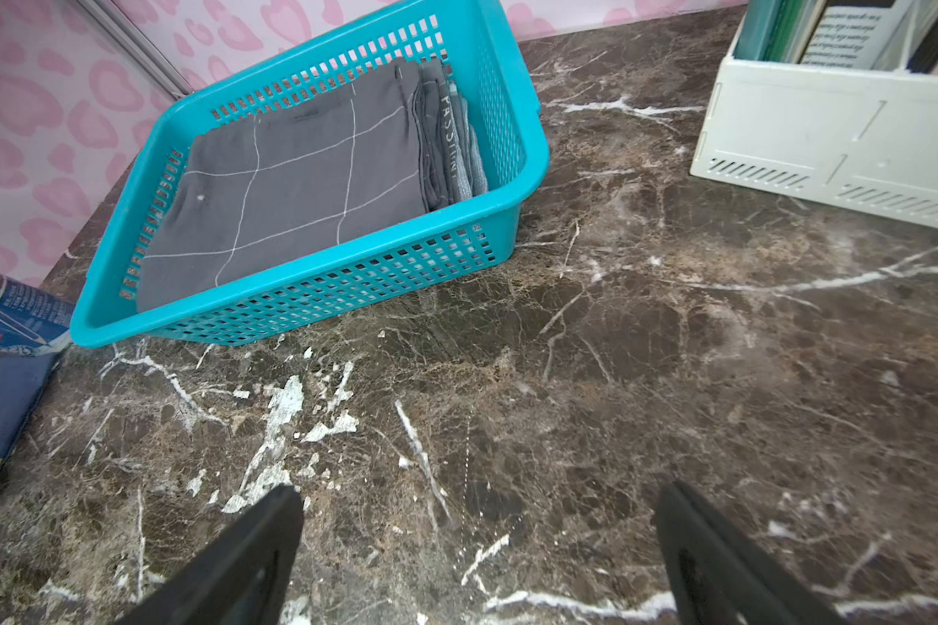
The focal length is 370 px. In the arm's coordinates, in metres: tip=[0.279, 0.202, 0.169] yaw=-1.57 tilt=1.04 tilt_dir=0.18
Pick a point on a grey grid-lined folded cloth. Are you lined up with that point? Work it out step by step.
Grey grid-lined folded cloth: pixel (292, 180)
Going straight down, the gripper lands at: (548, 527)
Error right in the image ≈ -0.186 m
Error up in the image ≈ 0.238 m
Image right, in the arm's axes = (cos(yaw), sin(yaw)) = (cos(-1.57), sin(-1.57)) = (0.001, -1.000)
Image up, in the arm's axes = (-sin(yaw), cos(yaw)) = (1.000, 0.001)
Move = error right * image right + error up * image up = -0.186 * (0.001, -1.000) + 0.238 * (1.000, 0.001) = (0.238, 0.186) m
Goal = tip + move = (0.279, 0.202) + (0.238, 0.186) = (0.517, 0.388) m
Distance to move = sqrt(0.238^2 + 0.186^2) = 0.302 m
Lined up (within 0.02 m)? 0.302 >= 0.02, so no
